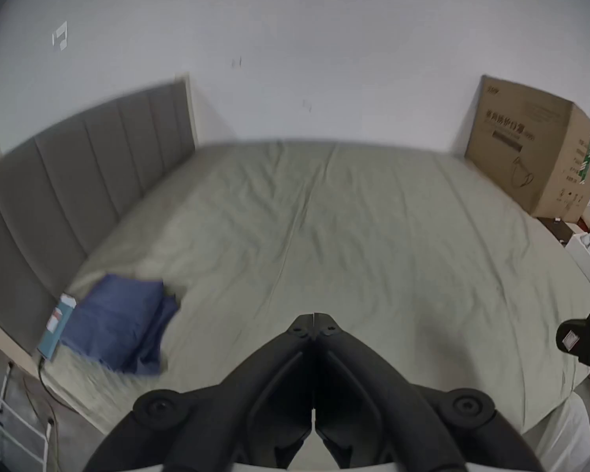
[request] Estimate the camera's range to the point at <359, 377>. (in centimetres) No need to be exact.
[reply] I'd say 6 cm.
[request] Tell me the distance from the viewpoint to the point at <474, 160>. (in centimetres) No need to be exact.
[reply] I'd estimate 92 cm.
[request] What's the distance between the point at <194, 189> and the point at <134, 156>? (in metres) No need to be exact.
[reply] That's roughly 0.26 m.
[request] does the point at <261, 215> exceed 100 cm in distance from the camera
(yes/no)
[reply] No.
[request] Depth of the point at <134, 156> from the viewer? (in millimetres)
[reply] Maybe 612 mm.
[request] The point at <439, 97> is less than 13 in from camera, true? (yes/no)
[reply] No.
